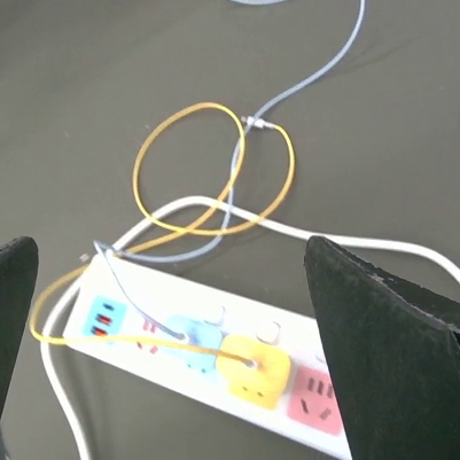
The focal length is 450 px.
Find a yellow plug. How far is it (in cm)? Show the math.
Position in the image: (258, 384)
Edges: (218, 358), (286, 383)
Apparent size = √((286 - 218)² + (383 - 358)²) = 72 px
True size ≈ 4.2 cm
Distance = focal length × true size / apparent size = 450 × 4.2 / 72 = 26.2 cm
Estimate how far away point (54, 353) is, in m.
0.39
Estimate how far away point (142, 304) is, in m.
0.35
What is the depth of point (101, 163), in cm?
45.0
